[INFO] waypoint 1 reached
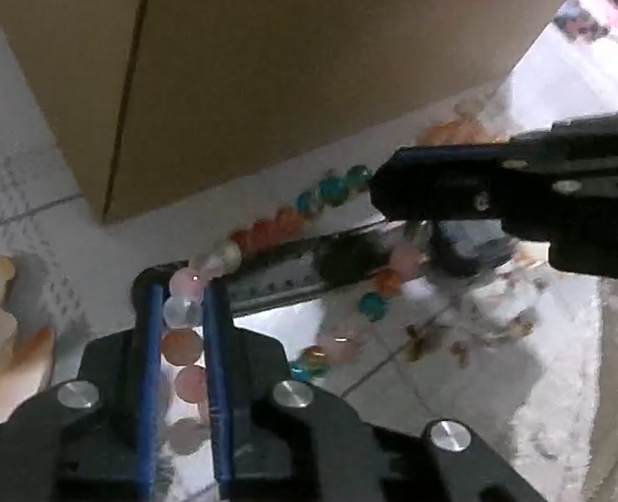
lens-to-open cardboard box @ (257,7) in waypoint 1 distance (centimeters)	10.7
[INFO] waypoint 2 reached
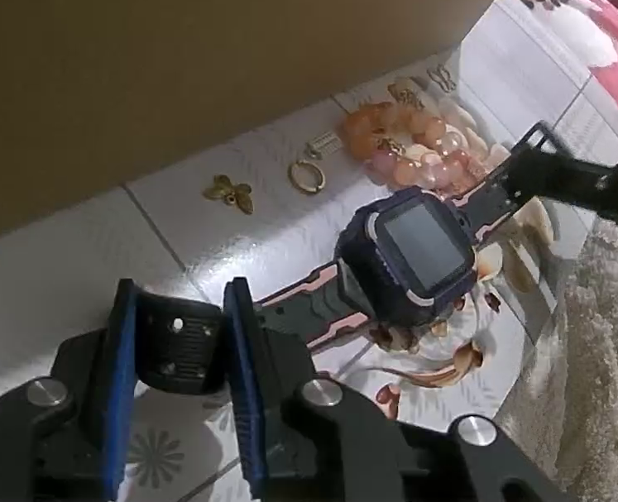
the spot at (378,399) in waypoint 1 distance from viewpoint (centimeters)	16.6
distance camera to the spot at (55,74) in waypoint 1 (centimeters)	13.6
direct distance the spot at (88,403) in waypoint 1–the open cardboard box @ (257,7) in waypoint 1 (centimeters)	9.0
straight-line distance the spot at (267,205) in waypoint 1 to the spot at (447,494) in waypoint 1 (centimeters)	13.6
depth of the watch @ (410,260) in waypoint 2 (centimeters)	15.4
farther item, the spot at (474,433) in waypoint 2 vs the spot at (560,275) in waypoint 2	spot at (560,275) in waypoint 2
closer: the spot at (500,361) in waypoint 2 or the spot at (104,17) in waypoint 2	spot at (104,17) in waypoint 2
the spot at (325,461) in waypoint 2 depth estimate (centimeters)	7.6
